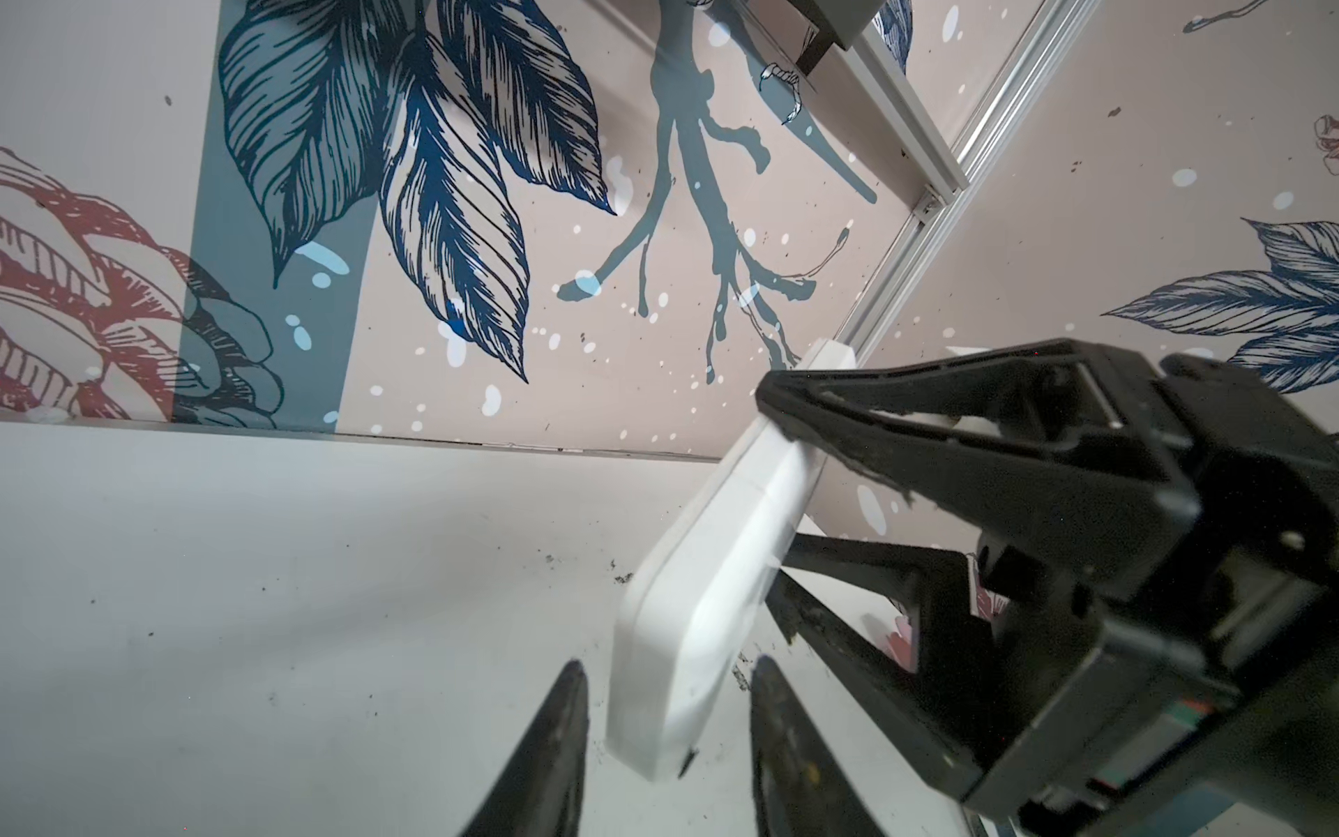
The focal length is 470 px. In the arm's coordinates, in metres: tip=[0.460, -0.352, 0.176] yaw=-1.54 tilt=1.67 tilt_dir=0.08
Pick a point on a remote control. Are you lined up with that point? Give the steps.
Remote control: at (696, 579)
Going straight down, the gripper lands at: (662, 680)
Offset right in the picture ≈ -0.005 m (measured in the arm's xy plane; from this camera angle, the point appears right of the landing spot)
Offset up in the picture ≈ 0.000 m
Picture right, in the arm's axes = (cos(yaw), sin(yaw)) = (cos(-1.54), sin(-1.54)) = (0.031, -1.000)
Picture up, in the arm's axes = (-sin(yaw), cos(yaw)) = (1.000, 0.031)
Move = offset right × picture right + offset up × picture up = -0.005 × (0.031, -1.000) + 0.000 × (1.000, 0.031) = (0.000, 0.005) m
Target = tip + move = (0.460, -0.352) + (0.000, 0.005) = (0.460, -0.347) m
Length of the move = √(0.000² + 0.005²) = 0.005 m
Lined up (within 0.02 m)? 0.005 < 0.02, so yes
